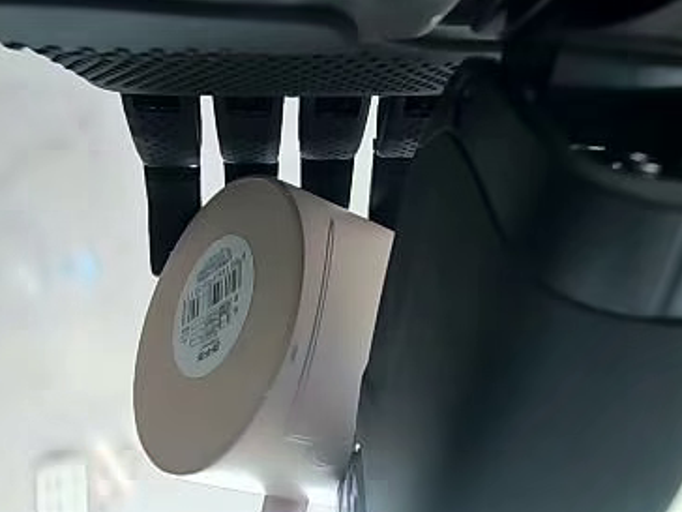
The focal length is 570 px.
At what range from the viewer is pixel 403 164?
14.1cm

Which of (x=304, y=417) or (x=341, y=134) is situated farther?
(x=341, y=134)

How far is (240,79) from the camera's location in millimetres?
91

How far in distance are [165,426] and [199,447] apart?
1.4cm

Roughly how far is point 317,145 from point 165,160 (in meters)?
0.04

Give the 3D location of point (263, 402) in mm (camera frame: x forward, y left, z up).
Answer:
(97, 13, -24)

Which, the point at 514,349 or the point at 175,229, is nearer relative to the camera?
the point at 514,349

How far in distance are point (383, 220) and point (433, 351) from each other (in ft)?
0.24

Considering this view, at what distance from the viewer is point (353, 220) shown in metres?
0.11

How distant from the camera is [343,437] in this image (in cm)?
10.0

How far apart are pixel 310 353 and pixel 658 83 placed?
0.214ft

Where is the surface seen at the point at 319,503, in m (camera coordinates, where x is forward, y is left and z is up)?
(0.103, 0.004, -0.043)

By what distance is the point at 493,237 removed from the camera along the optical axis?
0.185 ft

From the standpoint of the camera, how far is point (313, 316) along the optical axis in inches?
3.94

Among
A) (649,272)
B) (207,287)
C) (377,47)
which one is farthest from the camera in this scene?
(207,287)

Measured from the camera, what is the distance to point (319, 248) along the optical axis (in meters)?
0.10

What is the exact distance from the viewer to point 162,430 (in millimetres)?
116

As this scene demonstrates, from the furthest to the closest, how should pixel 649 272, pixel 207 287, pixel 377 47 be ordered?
pixel 207 287
pixel 377 47
pixel 649 272

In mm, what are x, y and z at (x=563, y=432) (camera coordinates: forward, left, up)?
(61, -22, -17)

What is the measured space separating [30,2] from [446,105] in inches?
1.82

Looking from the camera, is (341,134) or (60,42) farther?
(341,134)

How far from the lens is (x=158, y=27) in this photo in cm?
6.0

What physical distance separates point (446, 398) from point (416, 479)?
0.042ft
